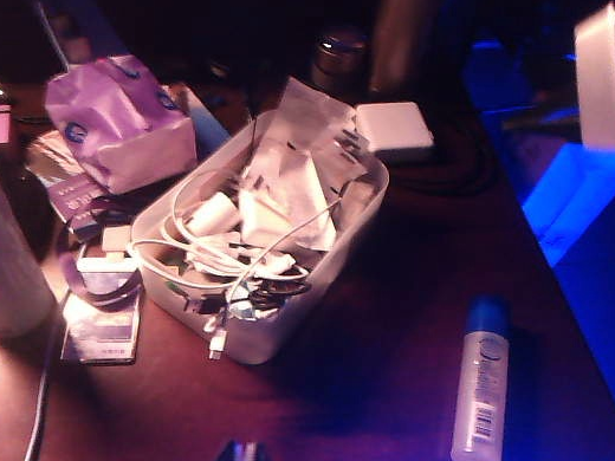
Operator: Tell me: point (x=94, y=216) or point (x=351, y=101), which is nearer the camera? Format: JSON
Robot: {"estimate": "point (x=94, y=216)"}
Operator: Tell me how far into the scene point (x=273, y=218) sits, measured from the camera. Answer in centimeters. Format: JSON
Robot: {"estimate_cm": 48.9}
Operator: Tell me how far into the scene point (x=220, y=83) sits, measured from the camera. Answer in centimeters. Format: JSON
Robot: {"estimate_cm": 68.9}
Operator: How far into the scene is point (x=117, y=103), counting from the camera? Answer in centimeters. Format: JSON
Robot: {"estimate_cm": 52.2}
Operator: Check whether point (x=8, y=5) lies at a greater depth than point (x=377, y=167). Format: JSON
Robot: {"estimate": true}
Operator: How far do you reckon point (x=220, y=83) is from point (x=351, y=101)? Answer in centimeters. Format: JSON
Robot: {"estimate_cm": 17.0}
